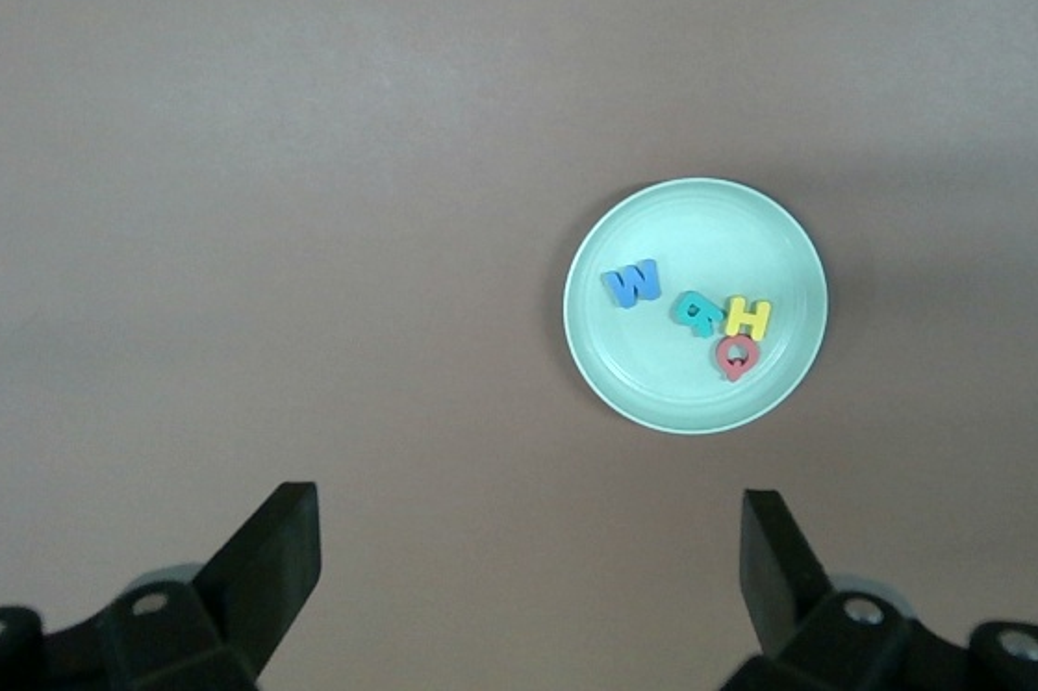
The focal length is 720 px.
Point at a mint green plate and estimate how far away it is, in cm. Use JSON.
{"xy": [721, 241], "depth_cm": 55.8}
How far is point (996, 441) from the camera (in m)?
0.588
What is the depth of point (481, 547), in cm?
60.9
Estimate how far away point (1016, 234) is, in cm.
55.9
